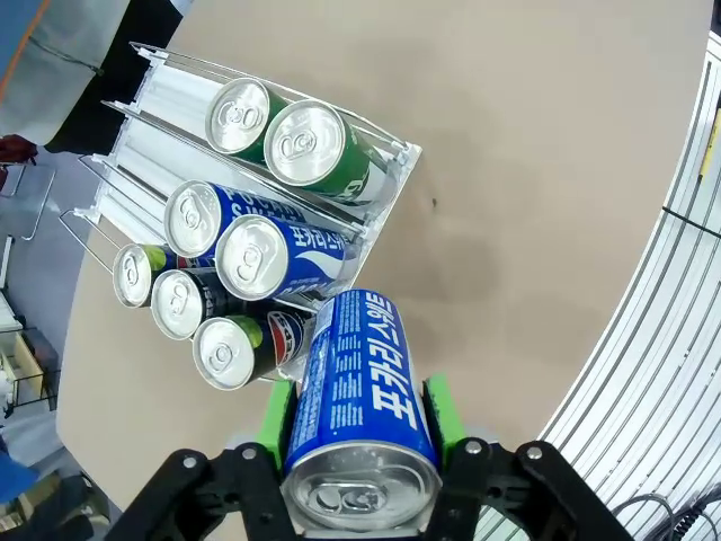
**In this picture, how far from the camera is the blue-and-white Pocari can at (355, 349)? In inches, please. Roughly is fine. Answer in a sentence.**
From where the picture was taken, the blue-and-white Pocari can at (355, 349) is about 6 in away.

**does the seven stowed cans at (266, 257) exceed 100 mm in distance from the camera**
yes

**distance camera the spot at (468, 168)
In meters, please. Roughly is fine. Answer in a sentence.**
The spot at (468, 168) lies at roughly 0.34 m from the camera.

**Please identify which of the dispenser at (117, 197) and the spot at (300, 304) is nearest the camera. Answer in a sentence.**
Between the dispenser at (117, 197) and the spot at (300, 304), the one that comes first in depth is the spot at (300, 304).

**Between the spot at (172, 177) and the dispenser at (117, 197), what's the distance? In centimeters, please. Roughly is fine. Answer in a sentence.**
From the spot at (172, 177) to the dispenser at (117, 197) it is 10 cm.

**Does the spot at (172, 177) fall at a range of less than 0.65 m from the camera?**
yes

